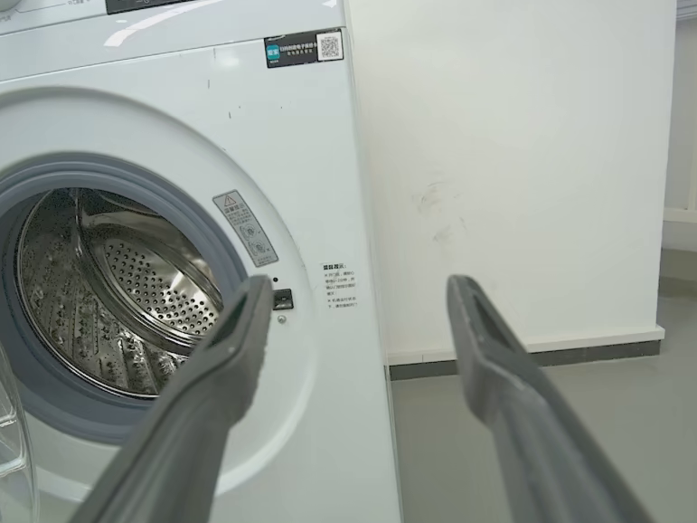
(1) Say the depth of the machine @ <136, 167>.
1) 439 millimetres
2) 805 millimetres
Solution: 1) 439 millimetres
(2) the white wall @ <499, 122> or the spot at <454, 509> nearer to camera
1) the spot at <454, 509>
2) the white wall @ <499, 122>
Solution: 1) the spot at <454, 509>
(3) The spot at <390, 165> is how far from the camera?
1) 1895 millimetres
2) 985 millimetres
Solution: 2) 985 millimetres
(4) In this image, is the spot at <649, 347> over 500 millimetres away from the camera?
1) No
2) Yes
Solution: 2) Yes
(5) Which is the more faraway one, the spot at <409, 290> or the spot at <409, 508>?
1) the spot at <409, 290>
2) the spot at <409, 508>
Solution: 1) the spot at <409, 290>
(6) What is the depth value of the spot at <510, 284>?
1) 1056 millimetres
2) 224 millimetres
3) 630 millimetres
4) 375 millimetres
Solution: 1) 1056 millimetres
(7) Tell me how far into the scene the spot at <407, 247> sits, measured from the camera.
1) 1040 millimetres
2) 2106 millimetres
3) 4265 millimetres
4) 514 millimetres
Solution: 1) 1040 millimetres
